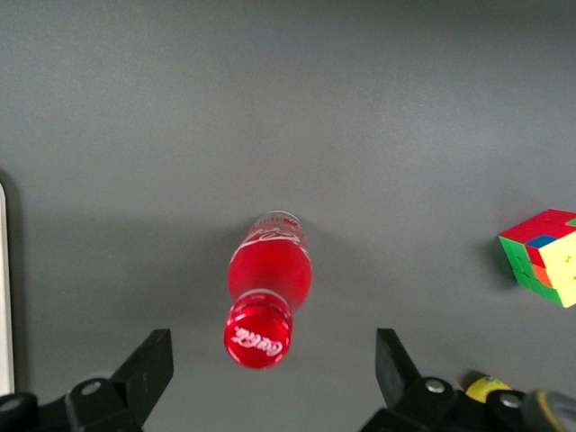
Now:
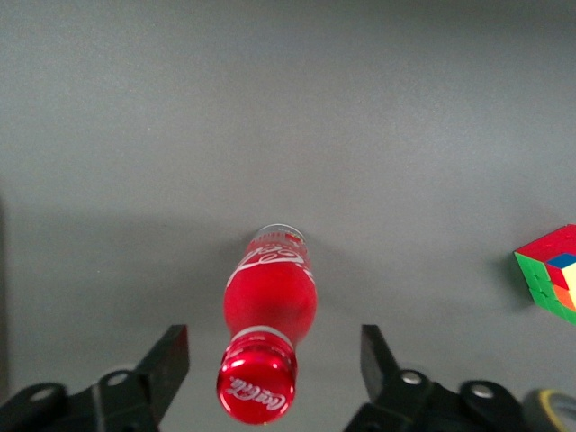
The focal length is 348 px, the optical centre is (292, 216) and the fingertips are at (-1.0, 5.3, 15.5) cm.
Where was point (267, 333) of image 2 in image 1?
[266, 294]
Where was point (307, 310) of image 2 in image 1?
[303, 281]
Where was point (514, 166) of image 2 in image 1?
[497, 155]
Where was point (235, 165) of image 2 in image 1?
[236, 156]
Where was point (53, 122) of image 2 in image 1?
[67, 118]
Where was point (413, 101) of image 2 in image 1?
[402, 95]
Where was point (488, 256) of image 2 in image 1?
[474, 239]
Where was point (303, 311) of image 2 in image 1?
[299, 281]
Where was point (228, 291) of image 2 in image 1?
[231, 265]
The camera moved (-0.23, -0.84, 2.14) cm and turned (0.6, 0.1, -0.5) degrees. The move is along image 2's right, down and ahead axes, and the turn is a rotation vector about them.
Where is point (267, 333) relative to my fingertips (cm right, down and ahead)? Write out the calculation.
Same point in image 1: (266, 294)
Lens distortion: small
Without the rotation = (266, 294) rotated by (-0.6, -0.1, 0.5) degrees = (265, 298)
Parallax in y = 298 − 333 = -35 px
Pixels from centre = 298 − 216 = 82 px
Depth = (focal length × move down − pixels from centre × move ahead) / parallax = (348 × (-0.84) − 82 × 2.14) / (-35) = (-292.32 − 175.48) / (-35) = -467.8 / (-35) = 13.4 cm
Right of the camera = (x − centre x) × depth / focal length = (267 − 292) × 13.4 / 348 = -1.0 cm
Down from the camera = (y − centre y) × depth / focal length = (333 − 216) × 13.4 / 348 = 4.5 cm
From the fingertips = (right, down, depth) − fingertips = (-1.0, 4.5, 13.4) − (-1.0, 5.3, 15.5) = (0.0, -0.8, -2.1) cm
Between the fingers? maybe
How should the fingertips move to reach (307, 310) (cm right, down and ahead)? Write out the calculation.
Same point in image 1: (303, 281)
Lens distortion: small
Without the rotation = (303, 281) rotated by (-0.6, -0.1, 0.5) degrees = (302, 285)
Parallax in y = 285 − 310 = -25 px
Pixels from centre = 285 − 216 = 69 px
Depth = (focal length × move down − pixels from centre × move ahead) / parallax = (348 × (-0.84) − 69 × 2.14) / (-25) = (-292.32 − 147.66) / (-25) = -439.98 / (-25) = 17.6 cm
Right of the camera = (x − centre x) × depth / focal length = (307 − 292) × 17.6 / 348 = 0.8 cm
Down from the camera = (y − centre y) × depth / focal length = (310 − 216) × 17.6 / 348 = 4.8 cm
From the fingertips = (right, down, depth) − fingertips = (0.8, 4.8, 17.6) − (-1.0, 5.3, 15.5) = (1.8, -0.5, 2.1) cm
Between the fingers? no
